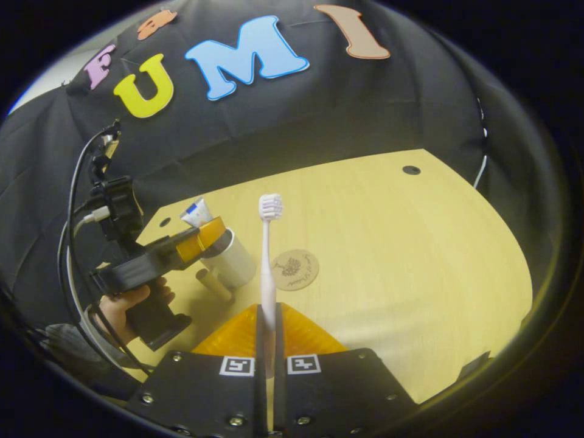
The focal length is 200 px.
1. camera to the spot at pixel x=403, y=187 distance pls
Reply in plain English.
Close to 43.0 cm.
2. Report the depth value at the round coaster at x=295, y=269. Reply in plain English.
Roughly 33.0 cm.
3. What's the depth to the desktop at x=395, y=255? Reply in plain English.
Looks like 29.8 cm.
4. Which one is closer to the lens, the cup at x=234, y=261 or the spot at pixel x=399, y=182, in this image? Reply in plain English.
The cup at x=234, y=261 is closer to the camera.
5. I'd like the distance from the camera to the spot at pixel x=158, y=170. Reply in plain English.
69.5 cm from the camera.
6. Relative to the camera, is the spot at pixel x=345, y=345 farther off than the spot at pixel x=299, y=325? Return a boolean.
true
